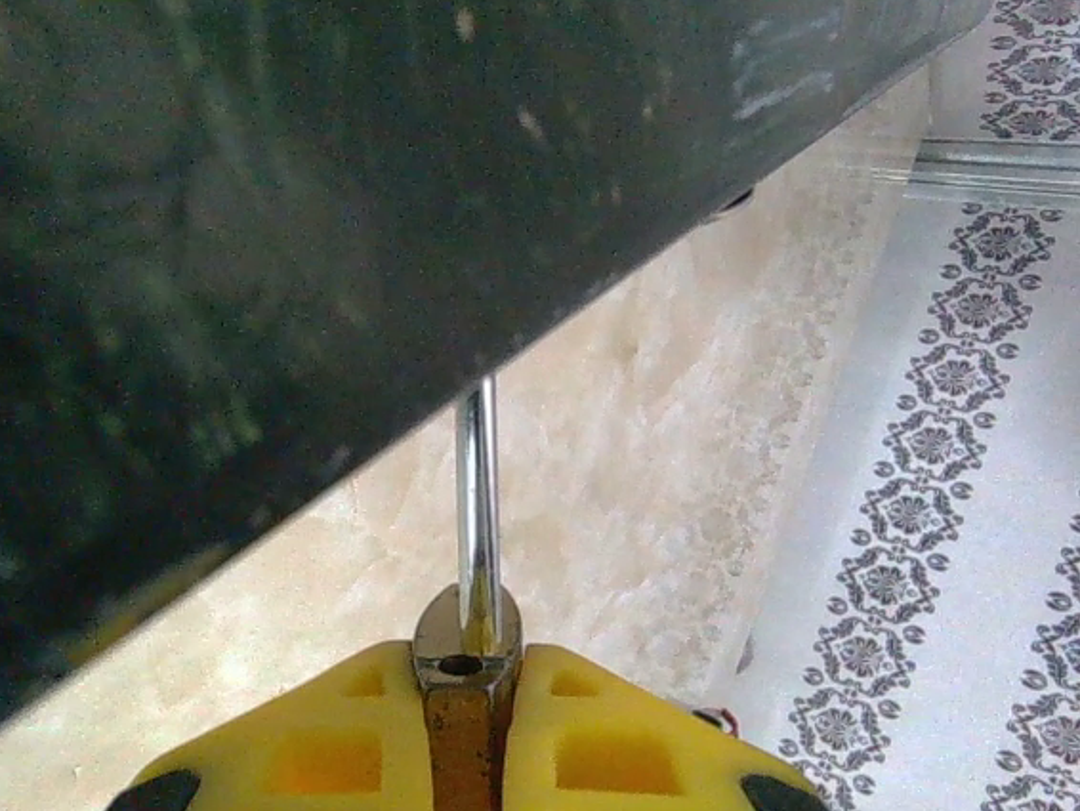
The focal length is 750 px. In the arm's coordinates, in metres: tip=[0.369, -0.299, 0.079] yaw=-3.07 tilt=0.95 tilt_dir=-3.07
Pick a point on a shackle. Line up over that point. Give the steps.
Shackle: at (476, 497)
Where the gripper would land: (167, 524)
Gap right in the picture ≈ 0.010 m
Gap up in the picture ≈ 0.020 m
Picture right, in the arm's axes = (cos(yaw), sin(yaw)) = (cos(-3.07), sin(-3.07)) = (-0.997, -0.072)
Picture up, in the arm's axes = (-sin(yaw), cos(yaw)) = (0.072, -0.997)
Move = gap right · picture right + gap up · picture up = 0.010 · (-0.997, -0.072) + 0.020 · (0.072, -0.997) = (-0.009, -0.021) m
Target = tip + move = (0.369, -0.299) + (-0.009, -0.021) = (0.360, -0.320) m
Length of the move = √((-0.009)² + (-0.021)²) = 0.023 m
Lined up to begin with (within 0.02 m)? 0.023 ≥ 0.02, so no
